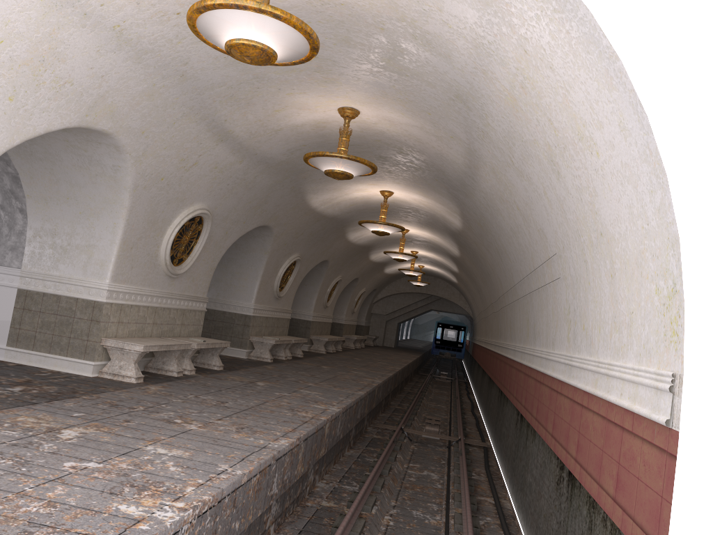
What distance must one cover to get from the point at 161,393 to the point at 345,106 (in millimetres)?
4350

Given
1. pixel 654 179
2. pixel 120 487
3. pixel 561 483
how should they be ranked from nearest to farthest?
pixel 654 179 → pixel 120 487 → pixel 561 483

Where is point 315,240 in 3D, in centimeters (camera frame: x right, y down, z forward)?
(-107, -69, 1588)

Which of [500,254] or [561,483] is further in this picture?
[500,254]

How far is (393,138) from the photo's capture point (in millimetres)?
9138

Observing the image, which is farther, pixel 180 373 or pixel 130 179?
pixel 180 373

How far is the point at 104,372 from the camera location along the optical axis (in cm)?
806

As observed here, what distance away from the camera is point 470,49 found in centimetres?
502

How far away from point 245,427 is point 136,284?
352cm

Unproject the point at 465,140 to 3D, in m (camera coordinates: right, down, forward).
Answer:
(1.30, -1.51, 7.35)

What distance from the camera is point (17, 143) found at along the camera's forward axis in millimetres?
5788

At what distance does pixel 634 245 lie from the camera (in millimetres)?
3652

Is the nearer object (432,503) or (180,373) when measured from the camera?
(432,503)

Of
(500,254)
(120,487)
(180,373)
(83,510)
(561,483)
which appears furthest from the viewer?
(500,254)

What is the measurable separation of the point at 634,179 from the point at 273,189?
836 cm

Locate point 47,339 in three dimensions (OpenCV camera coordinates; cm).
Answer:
(-407, 95, 813)

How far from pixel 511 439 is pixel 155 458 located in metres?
7.12

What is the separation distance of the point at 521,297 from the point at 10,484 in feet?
25.1

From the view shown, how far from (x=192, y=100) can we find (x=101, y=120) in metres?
1.12

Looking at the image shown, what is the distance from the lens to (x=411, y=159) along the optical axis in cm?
996

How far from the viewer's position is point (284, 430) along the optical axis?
21.1ft

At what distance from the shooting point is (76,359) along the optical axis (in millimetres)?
8022

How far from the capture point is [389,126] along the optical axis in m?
8.62
